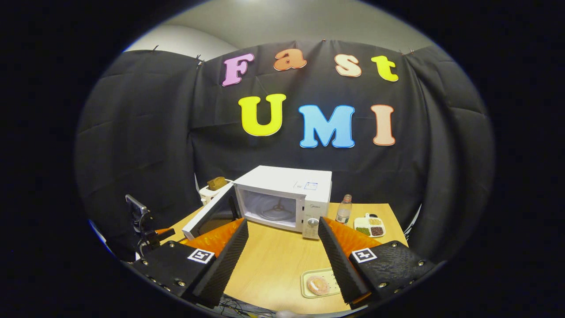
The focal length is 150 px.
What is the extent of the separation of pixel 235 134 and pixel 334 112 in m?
0.68

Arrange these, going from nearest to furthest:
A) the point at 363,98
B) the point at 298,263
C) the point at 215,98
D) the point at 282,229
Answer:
1. the point at 298,263
2. the point at 282,229
3. the point at 363,98
4. the point at 215,98

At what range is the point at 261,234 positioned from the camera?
21.40 inches

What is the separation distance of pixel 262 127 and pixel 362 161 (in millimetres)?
688

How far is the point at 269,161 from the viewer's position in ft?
3.09

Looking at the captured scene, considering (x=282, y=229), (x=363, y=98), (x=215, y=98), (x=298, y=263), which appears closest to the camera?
(x=298, y=263)

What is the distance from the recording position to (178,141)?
922mm

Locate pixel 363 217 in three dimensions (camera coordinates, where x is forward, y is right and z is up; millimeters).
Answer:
(591, 415, -325)

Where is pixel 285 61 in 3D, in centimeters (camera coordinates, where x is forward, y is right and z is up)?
(75.9, 1.5, 80.8)

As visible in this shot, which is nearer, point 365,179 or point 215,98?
point 365,179

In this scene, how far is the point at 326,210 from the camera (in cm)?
43.7

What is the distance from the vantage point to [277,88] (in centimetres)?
82.0

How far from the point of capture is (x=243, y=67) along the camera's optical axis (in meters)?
0.82

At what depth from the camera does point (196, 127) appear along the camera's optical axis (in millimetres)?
966

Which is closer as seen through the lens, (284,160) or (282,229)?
(282,229)

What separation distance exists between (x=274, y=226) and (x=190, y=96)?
1.30 m

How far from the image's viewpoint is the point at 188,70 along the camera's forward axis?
2.842 ft

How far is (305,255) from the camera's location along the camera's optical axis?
1.389ft

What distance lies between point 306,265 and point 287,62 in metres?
1.27

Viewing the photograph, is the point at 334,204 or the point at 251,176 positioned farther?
the point at 334,204

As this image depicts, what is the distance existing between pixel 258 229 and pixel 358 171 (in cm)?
69.6

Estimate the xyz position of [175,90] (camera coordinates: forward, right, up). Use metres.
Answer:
(0.820, -0.959, 0.725)

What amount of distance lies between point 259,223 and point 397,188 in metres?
0.94
